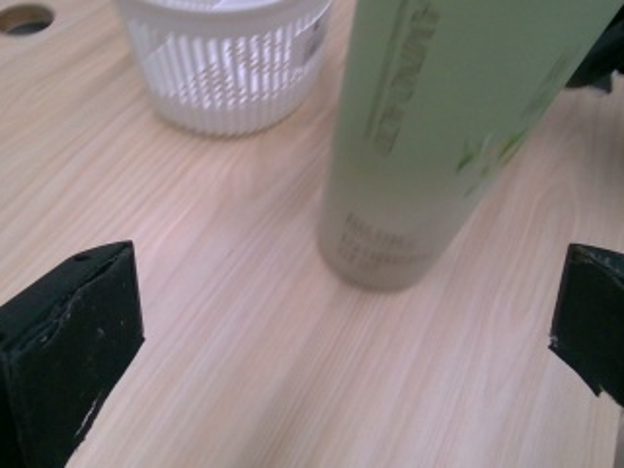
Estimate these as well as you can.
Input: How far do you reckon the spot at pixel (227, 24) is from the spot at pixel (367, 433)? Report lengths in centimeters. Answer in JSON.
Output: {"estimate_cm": 22.5}
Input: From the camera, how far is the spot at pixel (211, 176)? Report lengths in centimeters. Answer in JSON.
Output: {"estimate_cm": 29.0}
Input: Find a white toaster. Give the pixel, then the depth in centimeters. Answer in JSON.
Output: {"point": null, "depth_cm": null}
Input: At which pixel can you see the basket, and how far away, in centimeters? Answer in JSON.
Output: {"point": [221, 59], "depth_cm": 24.6}
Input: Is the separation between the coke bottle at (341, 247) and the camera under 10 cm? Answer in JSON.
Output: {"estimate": null}
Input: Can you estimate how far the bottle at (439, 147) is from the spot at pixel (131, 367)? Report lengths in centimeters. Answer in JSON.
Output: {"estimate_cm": 18.3}
